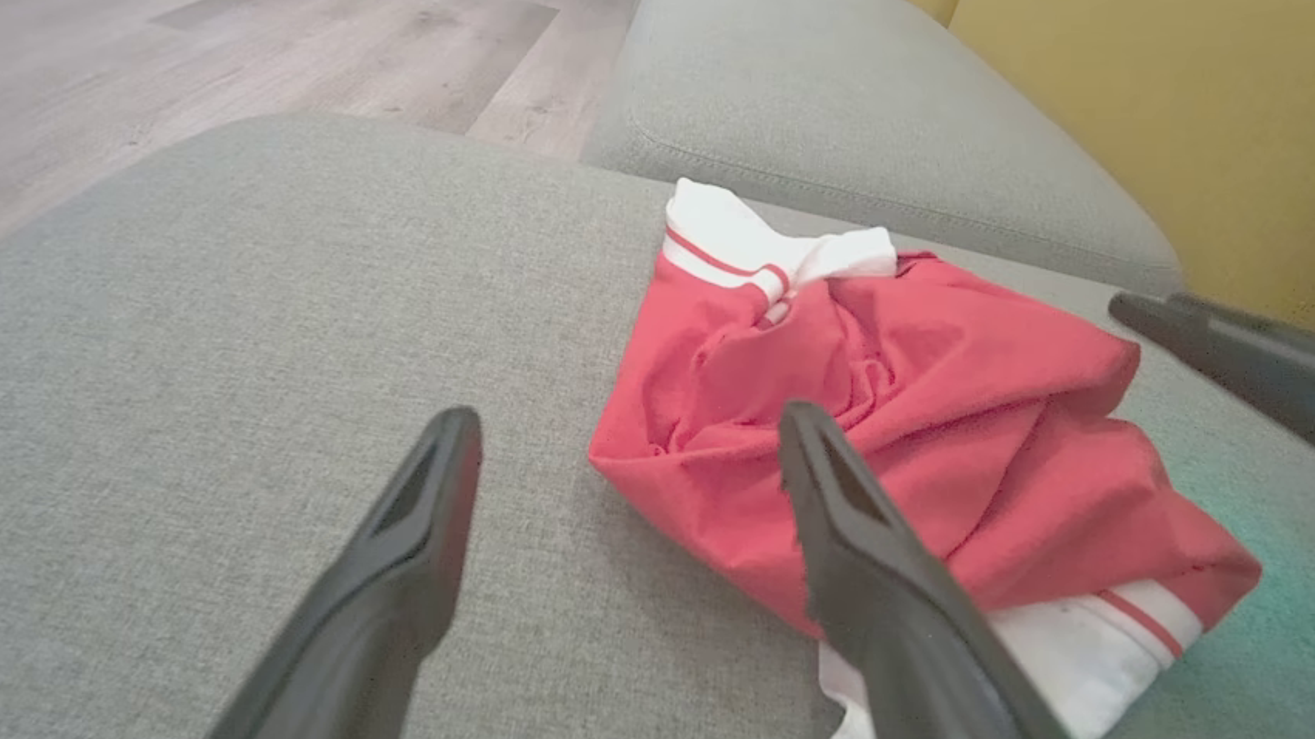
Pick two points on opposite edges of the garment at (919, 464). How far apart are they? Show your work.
Physical size ≈ 19.6 cm
Endpoints: (632, 335), (1231, 605)
Size in pixels = √((1231 − 632)² + (605 − 335)²) = 657 px
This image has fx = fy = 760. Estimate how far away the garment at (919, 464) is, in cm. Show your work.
Depth = focal length × physical size ÷ size in pixels = 760 × 19.6 ÷ 657 = 22.7 cm
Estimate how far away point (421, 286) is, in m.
0.315
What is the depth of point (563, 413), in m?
0.268
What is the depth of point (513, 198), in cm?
40.3
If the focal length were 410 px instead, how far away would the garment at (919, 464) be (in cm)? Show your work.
Depth = focal length × physical size ÷ size in pixels = 410 × 19.6 ÷ 657 = 12.2 cm
